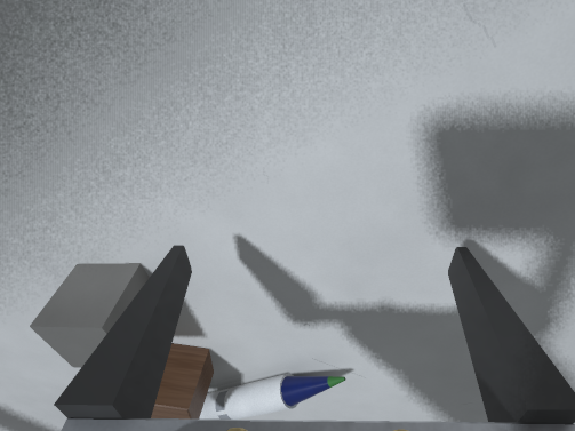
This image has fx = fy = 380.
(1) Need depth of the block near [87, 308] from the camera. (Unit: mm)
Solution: 166
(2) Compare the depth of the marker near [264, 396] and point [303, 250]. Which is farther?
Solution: marker near [264, 396]
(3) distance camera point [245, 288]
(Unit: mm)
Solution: 181
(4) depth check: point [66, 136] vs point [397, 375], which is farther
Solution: point [397, 375]
